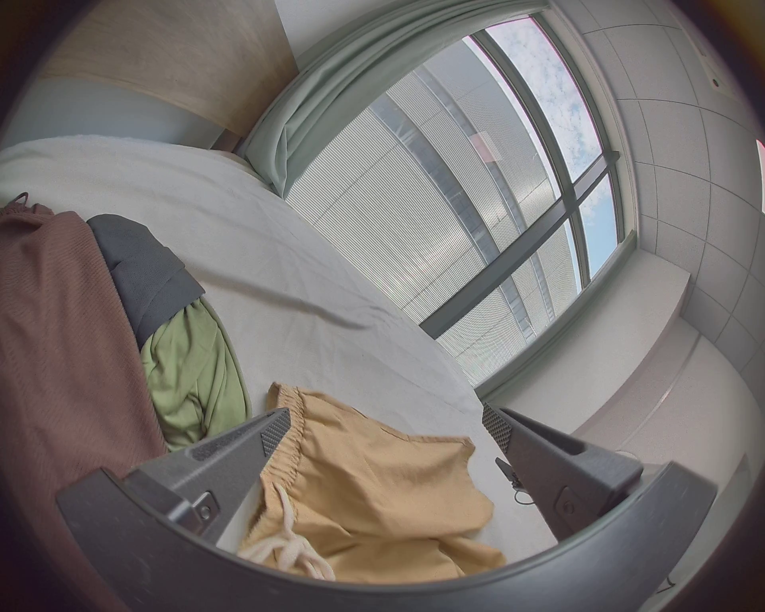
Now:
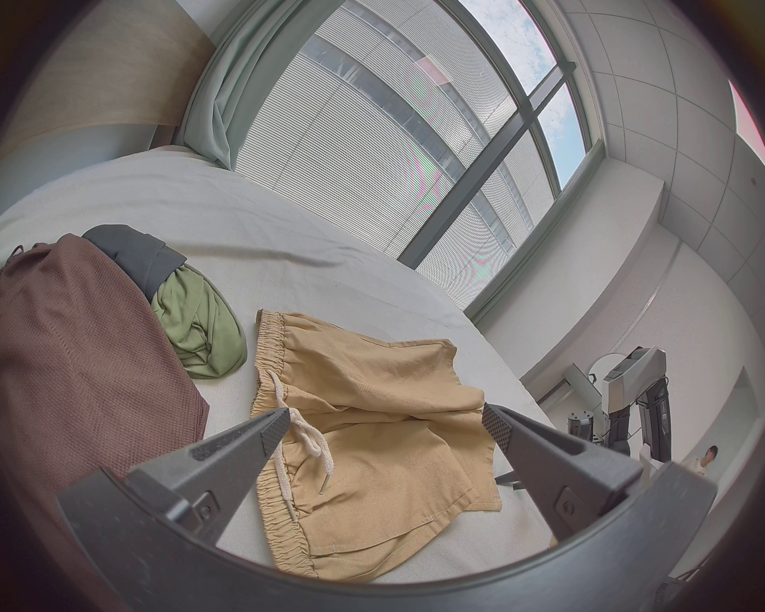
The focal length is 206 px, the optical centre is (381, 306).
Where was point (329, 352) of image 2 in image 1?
[356, 469]
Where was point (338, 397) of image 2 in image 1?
[355, 522]
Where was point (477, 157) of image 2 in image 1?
[514, 241]
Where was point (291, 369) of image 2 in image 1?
[304, 483]
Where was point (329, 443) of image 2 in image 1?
[334, 568]
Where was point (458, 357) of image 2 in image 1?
[473, 457]
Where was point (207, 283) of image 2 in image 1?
[221, 333]
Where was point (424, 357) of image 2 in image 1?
[444, 460]
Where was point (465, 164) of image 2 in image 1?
[504, 244]
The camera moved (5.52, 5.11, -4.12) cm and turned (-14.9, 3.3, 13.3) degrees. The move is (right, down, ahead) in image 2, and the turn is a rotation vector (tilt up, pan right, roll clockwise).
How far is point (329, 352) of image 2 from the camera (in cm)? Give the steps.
Same point in image 1: (356, 469)
Lens distortion: too large to triangulate
Estimated depth ≈ 22.5 cm
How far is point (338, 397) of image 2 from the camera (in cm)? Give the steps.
Same point in image 1: (355, 522)
Lens distortion: too large to triangulate
Estimated depth ≈ 20.8 cm
